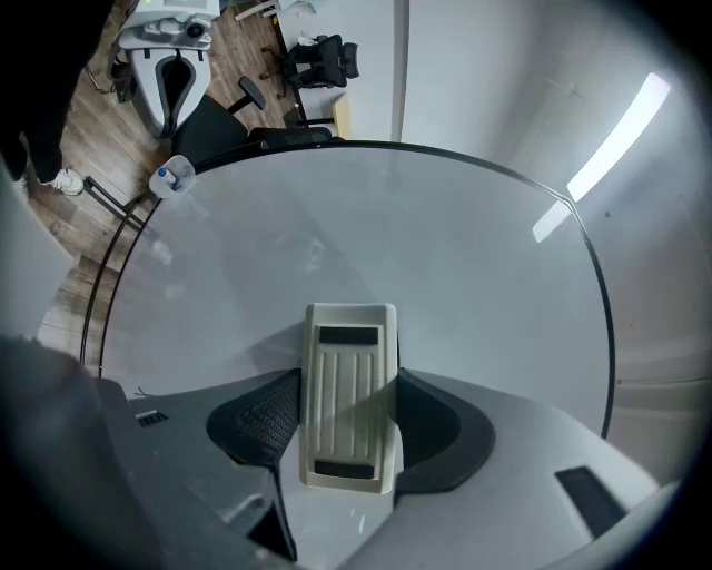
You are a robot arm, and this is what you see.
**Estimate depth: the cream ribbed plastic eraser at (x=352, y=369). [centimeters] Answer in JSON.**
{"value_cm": 8.3}

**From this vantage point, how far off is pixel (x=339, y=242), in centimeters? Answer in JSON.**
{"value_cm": 14.6}

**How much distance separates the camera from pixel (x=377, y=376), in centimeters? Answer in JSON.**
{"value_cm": 8.1}

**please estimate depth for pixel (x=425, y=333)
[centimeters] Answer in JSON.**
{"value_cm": 11.3}

